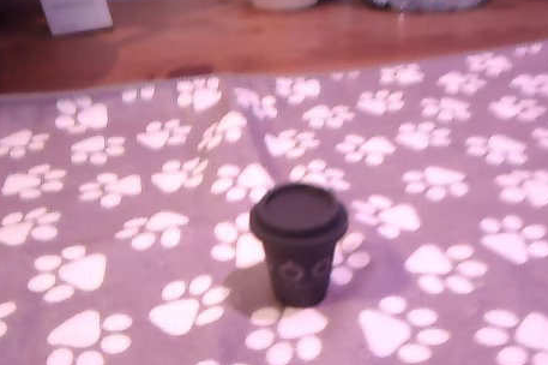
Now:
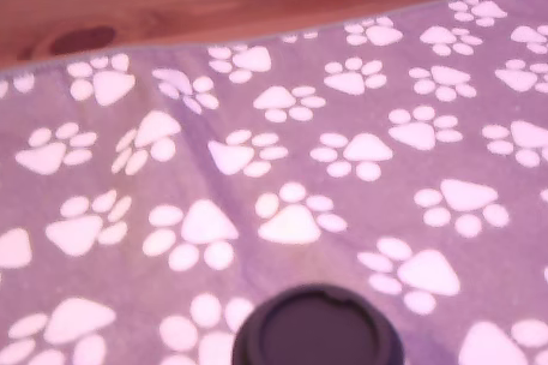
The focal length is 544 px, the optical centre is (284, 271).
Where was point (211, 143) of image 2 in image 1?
[267, 136]
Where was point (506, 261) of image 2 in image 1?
[457, 214]
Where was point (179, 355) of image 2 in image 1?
[224, 244]
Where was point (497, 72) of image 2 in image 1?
[491, 104]
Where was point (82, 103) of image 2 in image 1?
[184, 109]
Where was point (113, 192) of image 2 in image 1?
[197, 159]
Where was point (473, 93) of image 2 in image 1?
[468, 115]
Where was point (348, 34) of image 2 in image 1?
[383, 74]
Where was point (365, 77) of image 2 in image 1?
[388, 102]
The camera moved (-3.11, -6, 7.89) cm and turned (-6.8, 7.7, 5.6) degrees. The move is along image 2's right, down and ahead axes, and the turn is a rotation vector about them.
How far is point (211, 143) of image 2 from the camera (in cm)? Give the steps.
Same point in image 1: (267, 136)
Lens distortion: small
Without the rotation = (267, 136) rotated by (6.8, -7.7, -5.6) degrees = (174, 69)
Disparity in y = 69 - 143 = -74 px
Pixels from centre = 69 - 271 = -202 px
Depth = (focal length * move down - pixels from centre * move ahead) / disparity = (544 * (-6) - (-202) * 7.89) / (-74) = (-3264 - (-1593.78)) / (-74) = -1670.22 / (-74) = 22.6 cm
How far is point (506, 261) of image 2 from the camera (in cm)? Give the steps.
Same point in image 1: (457, 214)
Lens distortion: small
Without the rotation = (457, 214) rotated by (6.8, -7.7, -5.6) degrees = (373, 137)
Disparity in x = 373 - 506 = -133 px
Pixels from centre = 373 - 284 = 89 px
Depth = (focal length * move right - pixels from centre * move ahead) / disparity = (544 * (-3.11) - 89 * 7.89) / (-133) = (-1691.84 - 702.21) / (-133) = -2394.05 / (-133) = 18.0 cm
